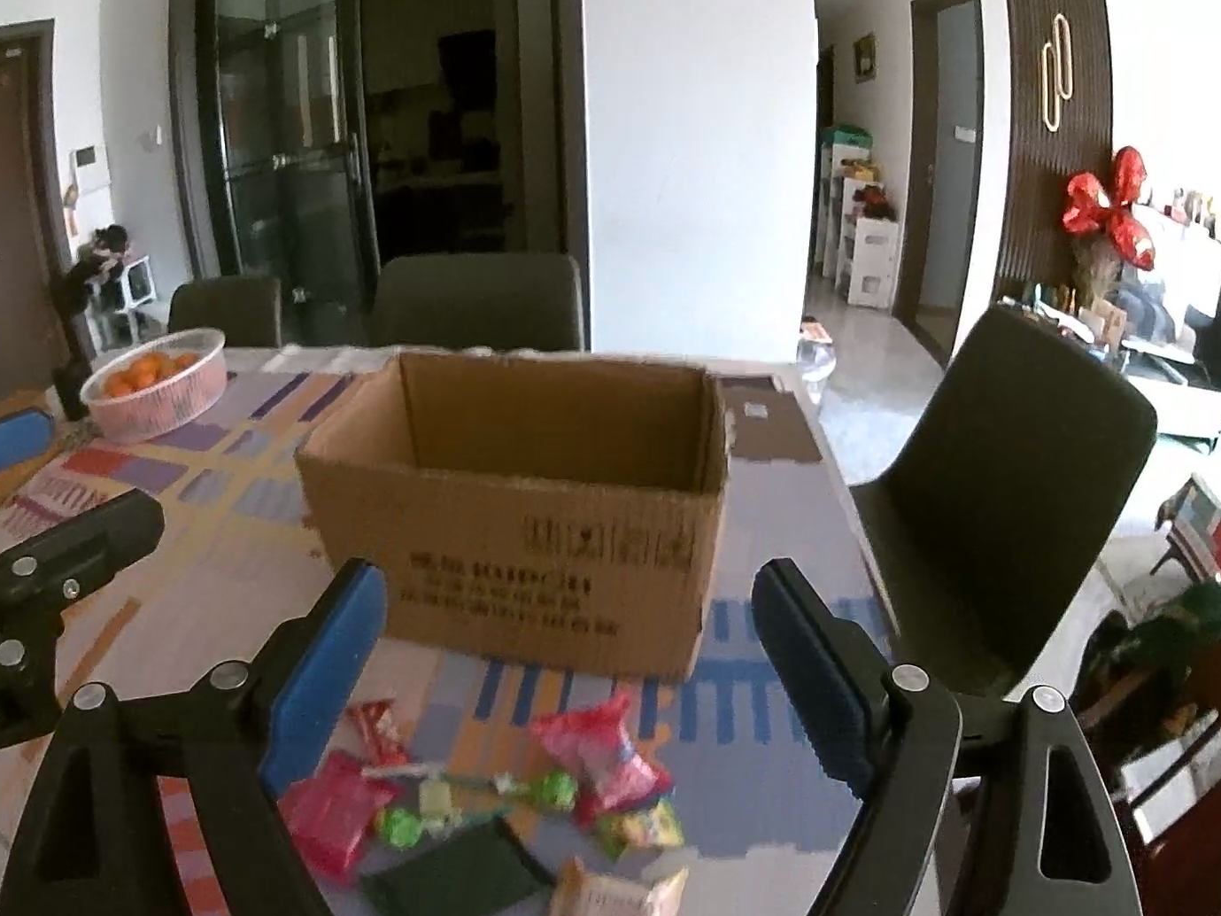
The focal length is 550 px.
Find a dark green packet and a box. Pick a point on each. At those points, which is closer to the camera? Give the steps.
Dark green packet: pixel (475, 873), depth ≈ 19.5 cm
Box: pixel (539, 510), depth ≈ 25.3 cm
Compare the depths: 19.5 < 25.3
Closer: dark green packet
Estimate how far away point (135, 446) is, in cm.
57.8
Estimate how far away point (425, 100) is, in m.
1.578
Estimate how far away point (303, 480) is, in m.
0.283
